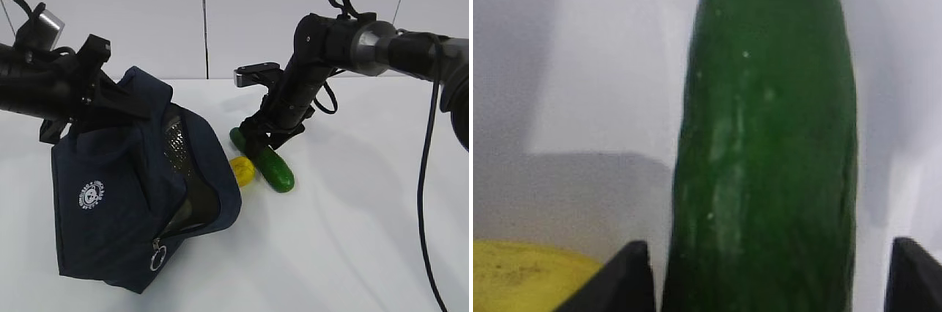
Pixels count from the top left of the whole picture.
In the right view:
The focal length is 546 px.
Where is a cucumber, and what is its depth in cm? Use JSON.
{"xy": [760, 194], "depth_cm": 10.1}
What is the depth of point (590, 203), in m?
0.151
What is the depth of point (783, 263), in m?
0.103
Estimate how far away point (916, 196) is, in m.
0.137
